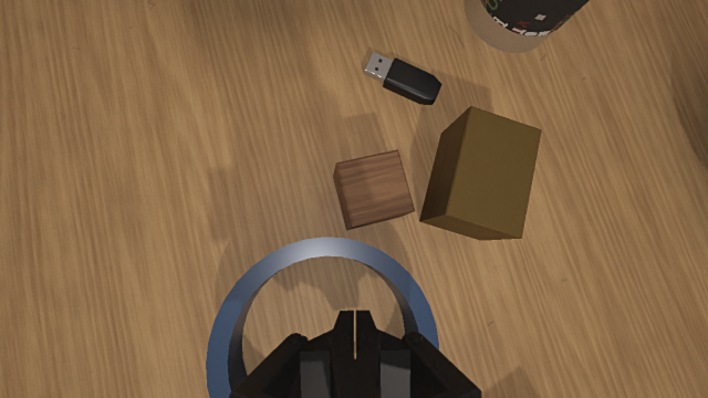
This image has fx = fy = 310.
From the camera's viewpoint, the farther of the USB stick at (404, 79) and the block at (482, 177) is the USB stick.
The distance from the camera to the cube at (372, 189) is 13.2cm.
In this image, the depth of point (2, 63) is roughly 14.9cm.
